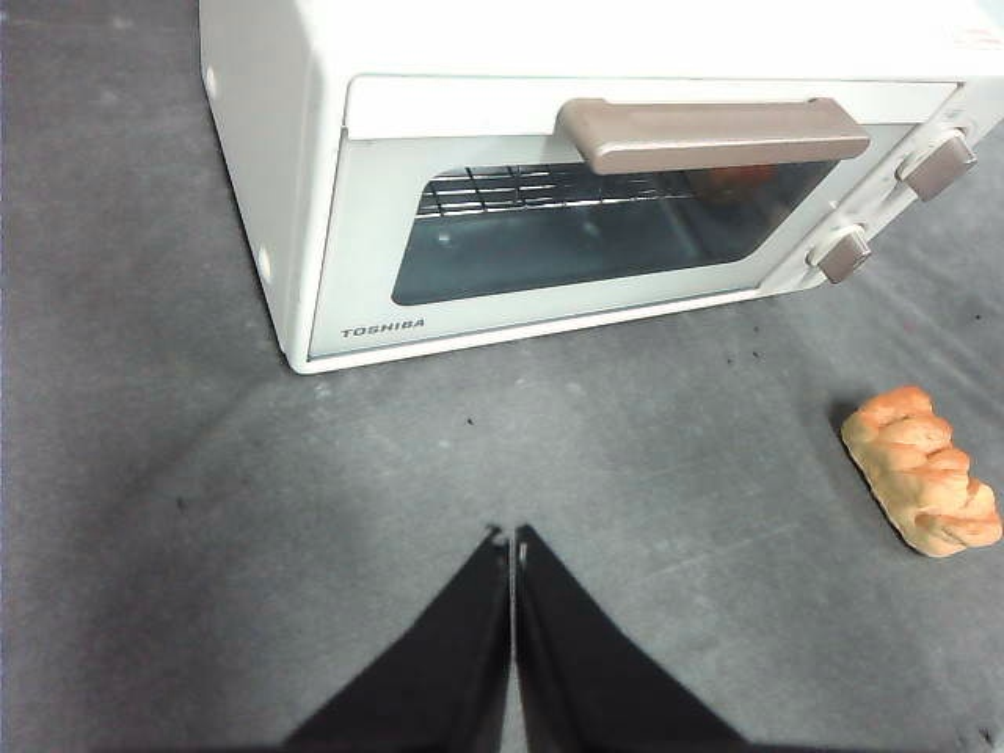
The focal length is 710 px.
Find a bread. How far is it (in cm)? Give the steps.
Position in the image: (943, 510)
Edges: (881, 503), (961, 452)
Apparent size = √((961 - 881)² + (503 - 452)²) = 95 px
Actual size ≈ 5.4 cm
Distance from the camera = focal length × actual size / apparent size = 710 × 5.4 / 95 = 40.4 cm
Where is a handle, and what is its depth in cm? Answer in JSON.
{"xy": [618, 140], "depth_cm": 23.5}
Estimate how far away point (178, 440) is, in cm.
33.3
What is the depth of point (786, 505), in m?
0.426
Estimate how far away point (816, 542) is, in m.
0.420
